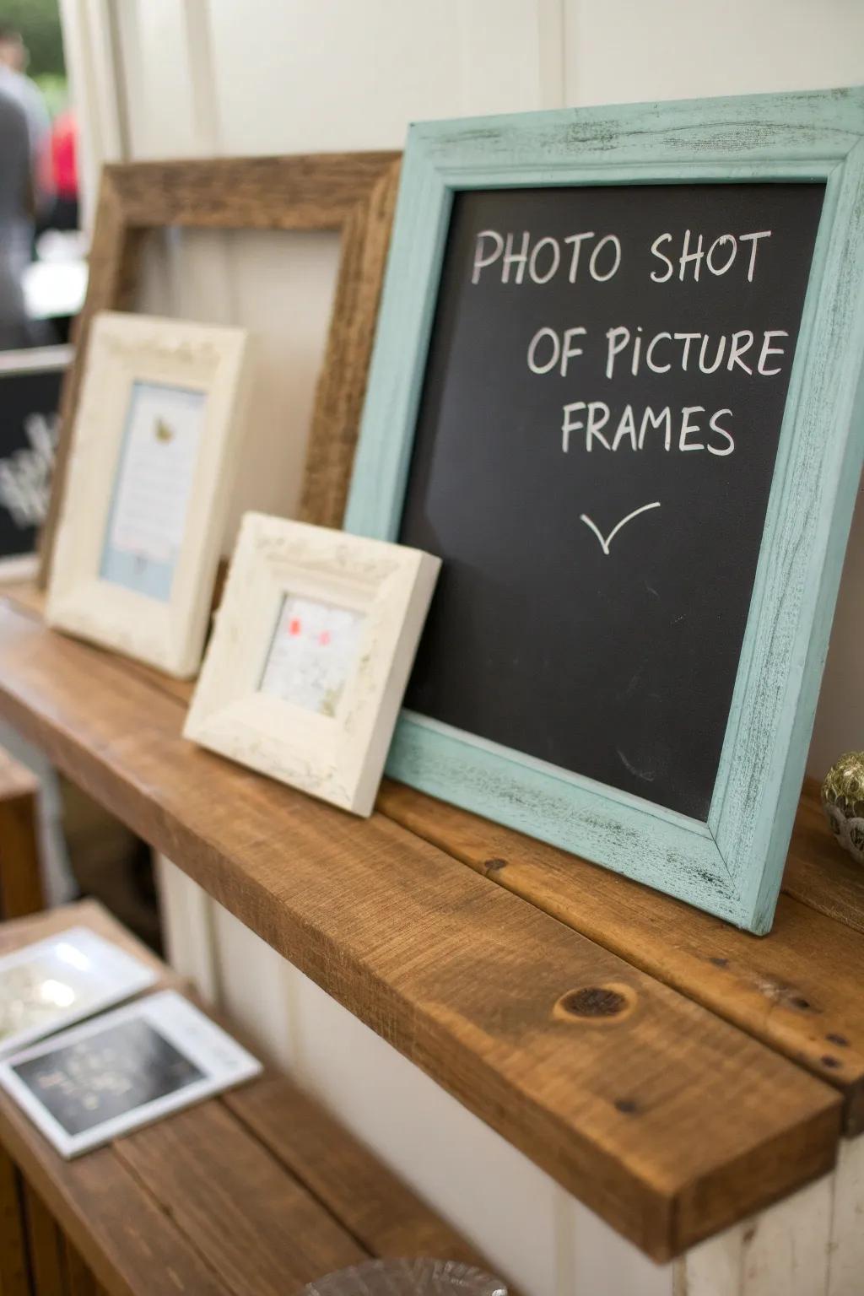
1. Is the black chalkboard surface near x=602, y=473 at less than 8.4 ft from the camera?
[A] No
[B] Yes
[B]
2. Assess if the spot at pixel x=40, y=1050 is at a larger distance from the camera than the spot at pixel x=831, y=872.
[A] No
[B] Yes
[B]
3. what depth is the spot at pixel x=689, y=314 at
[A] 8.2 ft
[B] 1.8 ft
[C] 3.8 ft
[C]
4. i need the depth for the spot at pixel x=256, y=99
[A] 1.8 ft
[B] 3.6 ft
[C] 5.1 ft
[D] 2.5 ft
[C]
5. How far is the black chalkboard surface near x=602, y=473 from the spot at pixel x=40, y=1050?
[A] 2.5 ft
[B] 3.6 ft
[A]
